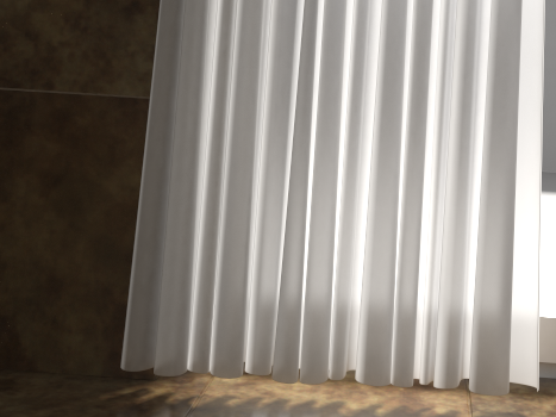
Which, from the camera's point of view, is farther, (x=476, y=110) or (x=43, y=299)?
(x=43, y=299)

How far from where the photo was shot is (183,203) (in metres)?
1.33

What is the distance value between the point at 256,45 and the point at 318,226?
24cm

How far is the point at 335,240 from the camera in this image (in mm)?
1370

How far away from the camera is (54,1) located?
138 centimetres

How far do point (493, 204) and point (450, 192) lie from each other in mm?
56

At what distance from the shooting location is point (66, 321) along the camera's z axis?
56.8 inches

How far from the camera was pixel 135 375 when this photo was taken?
4.72 feet

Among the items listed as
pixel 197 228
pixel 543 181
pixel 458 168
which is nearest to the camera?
pixel 458 168

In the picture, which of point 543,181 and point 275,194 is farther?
point 543,181

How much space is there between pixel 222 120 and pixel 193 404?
13.3 inches

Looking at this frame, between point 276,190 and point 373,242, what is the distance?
0.45ft

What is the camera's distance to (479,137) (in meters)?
1.32

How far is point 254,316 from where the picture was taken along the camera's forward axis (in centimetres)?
136

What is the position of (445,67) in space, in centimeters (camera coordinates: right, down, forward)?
(21, -17, 129)

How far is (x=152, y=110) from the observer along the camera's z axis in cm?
133

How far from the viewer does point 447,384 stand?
4.38ft

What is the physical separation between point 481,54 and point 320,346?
41 cm

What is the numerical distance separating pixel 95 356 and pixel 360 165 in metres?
0.42

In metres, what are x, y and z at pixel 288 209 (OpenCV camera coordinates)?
(0.01, 0.00, 1.32)

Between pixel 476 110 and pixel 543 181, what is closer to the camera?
pixel 476 110

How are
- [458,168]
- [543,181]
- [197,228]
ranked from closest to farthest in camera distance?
[458,168]
[197,228]
[543,181]

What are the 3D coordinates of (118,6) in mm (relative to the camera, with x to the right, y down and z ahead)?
(-212, -262, 1367)
